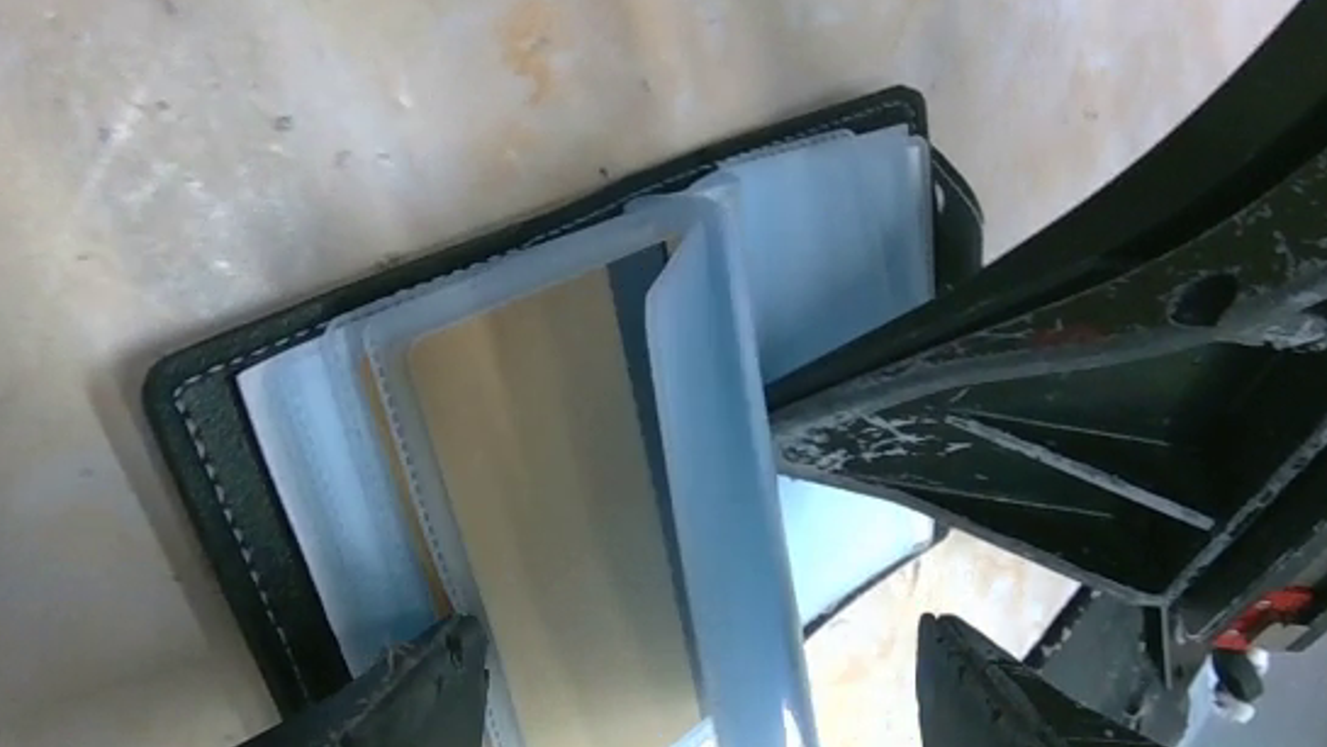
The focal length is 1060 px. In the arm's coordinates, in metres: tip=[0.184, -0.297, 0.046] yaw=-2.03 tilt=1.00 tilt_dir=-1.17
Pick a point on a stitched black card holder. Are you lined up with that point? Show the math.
Stitched black card holder: pixel (215, 504)
Spot straight below the gripper: (561, 598)
Offset right in the picture: about -0.053 m
Offset up in the picture: about 0.022 m
Picture right, in the arm's axes = (cos(yaw), sin(yaw)) = (cos(-2.03), sin(-2.03)) = (-0.443, -0.896)
Picture up, in the arm's axes = (-sin(yaw), cos(yaw)) = (0.896, -0.443)
Move = offset right * picture right + offset up * picture up = -0.053 * (-0.443, -0.896) + 0.022 * (0.896, -0.443) = (0.043, 0.038) m
Target = tip + move = (0.184, -0.297) + (0.043, 0.038) = (0.227, -0.259) m
Length of the move = sqrt(0.043^2 + 0.038^2) = 0.057 m
Lined up (within 0.02 m)? 0.057 >= 0.02, so no
